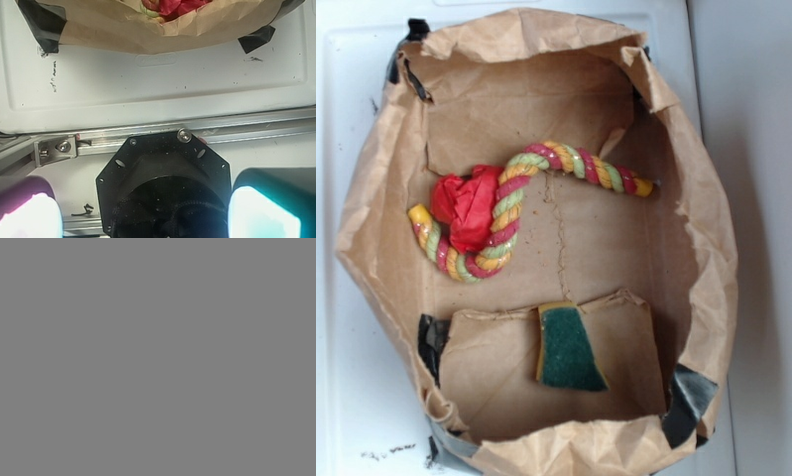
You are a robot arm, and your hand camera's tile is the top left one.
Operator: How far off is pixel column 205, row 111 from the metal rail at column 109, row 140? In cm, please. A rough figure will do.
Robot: 12 cm
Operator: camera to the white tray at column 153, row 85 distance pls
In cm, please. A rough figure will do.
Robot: 28 cm or so.
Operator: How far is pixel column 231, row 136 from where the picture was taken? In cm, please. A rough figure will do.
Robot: Depth: 29 cm.
